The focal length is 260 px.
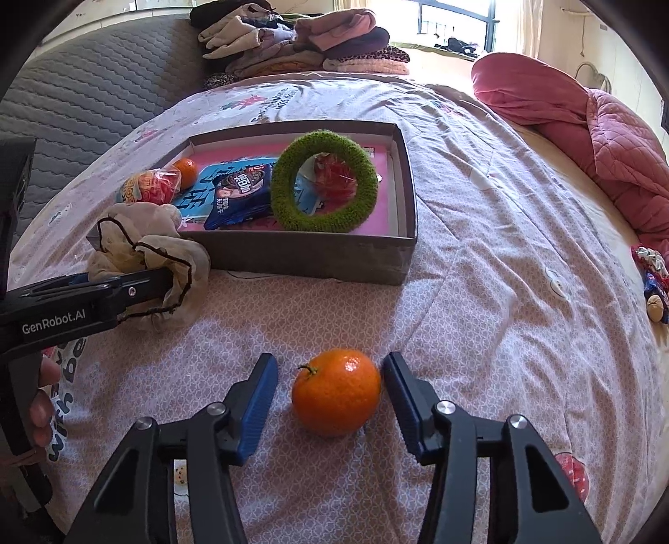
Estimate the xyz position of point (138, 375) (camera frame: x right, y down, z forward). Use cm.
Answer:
(-11.7, 5.0, 11.6)

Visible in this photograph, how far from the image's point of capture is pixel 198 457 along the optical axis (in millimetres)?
51

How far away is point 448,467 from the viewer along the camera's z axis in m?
0.049

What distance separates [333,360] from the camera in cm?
9.8

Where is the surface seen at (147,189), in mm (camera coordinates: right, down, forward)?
(-174, -97, 181)

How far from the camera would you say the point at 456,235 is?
0.589 feet

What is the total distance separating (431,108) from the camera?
1.250ft

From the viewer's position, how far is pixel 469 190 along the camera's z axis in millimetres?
222

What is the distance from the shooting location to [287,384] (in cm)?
11.9

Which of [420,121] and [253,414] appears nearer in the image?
[253,414]

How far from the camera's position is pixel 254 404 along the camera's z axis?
8.1cm

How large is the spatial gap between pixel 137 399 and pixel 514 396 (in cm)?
21.1

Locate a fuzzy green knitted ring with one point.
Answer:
(324, 186)

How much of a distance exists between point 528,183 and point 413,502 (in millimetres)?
359

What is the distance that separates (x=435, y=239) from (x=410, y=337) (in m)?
0.085

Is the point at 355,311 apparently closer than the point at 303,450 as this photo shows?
No

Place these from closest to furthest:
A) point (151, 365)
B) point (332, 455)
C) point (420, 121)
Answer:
point (332, 455) < point (151, 365) < point (420, 121)

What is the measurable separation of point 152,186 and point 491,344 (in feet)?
0.978

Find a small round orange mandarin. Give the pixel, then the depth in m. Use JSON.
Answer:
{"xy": [337, 392], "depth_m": 0.089}
